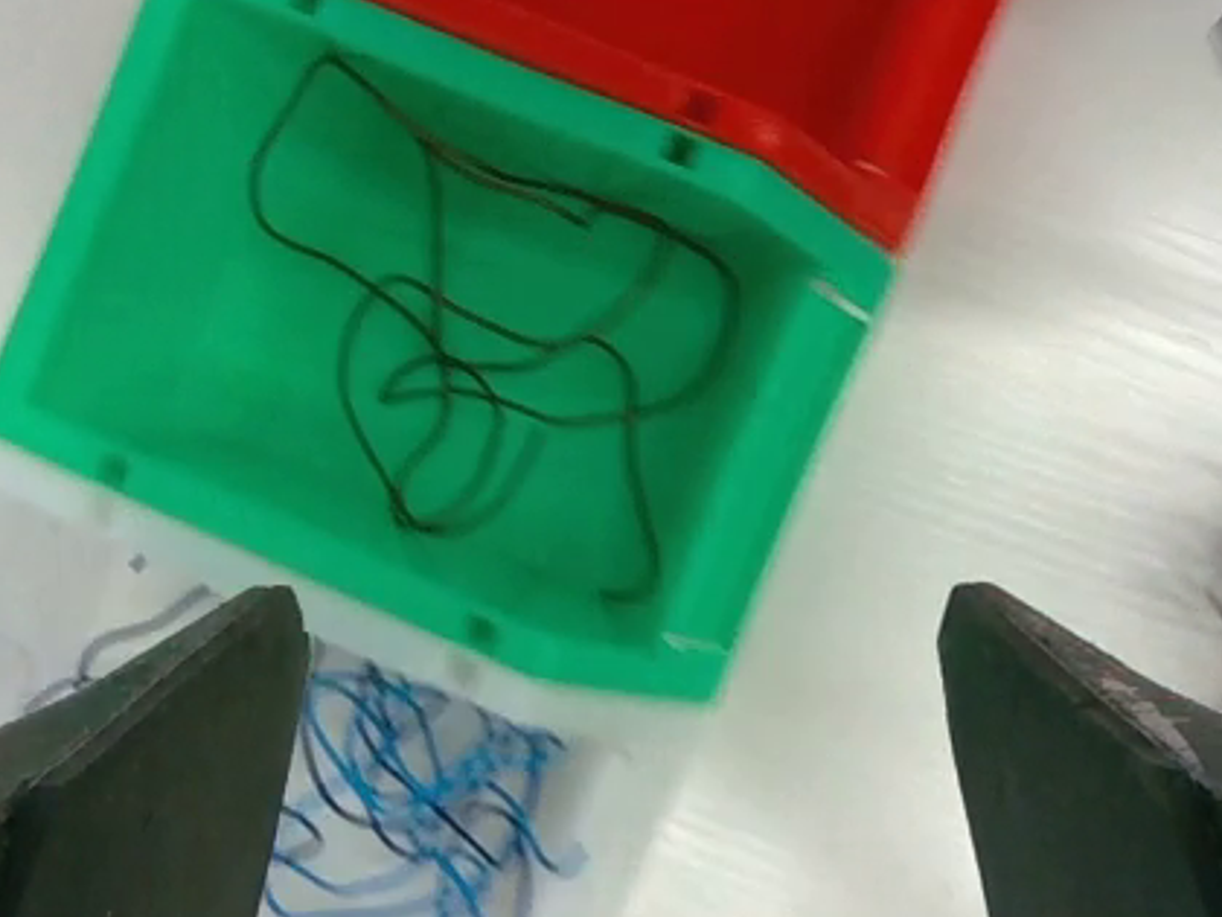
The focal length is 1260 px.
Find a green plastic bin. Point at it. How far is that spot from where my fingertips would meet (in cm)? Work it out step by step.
Where the fingertips would meet: at (619, 607), depth ≈ 14.9 cm
Green plastic bin: at (146, 344), depth ≈ 31.4 cm
Ahead = object depth - fingertip depth = 31.4 - 14.9 = 16.5 cm
Right of the fingertips ≈ -12.0 cm
Down from the fingertips ≈ -4.5 cm
Total distance = √(ahead² + right² + down²) = √(16.5² + (-12.0)² + (-4.5)²) = 20.9 cm
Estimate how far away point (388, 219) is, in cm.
34.6
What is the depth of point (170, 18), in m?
0.27
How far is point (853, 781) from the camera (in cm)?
34.4
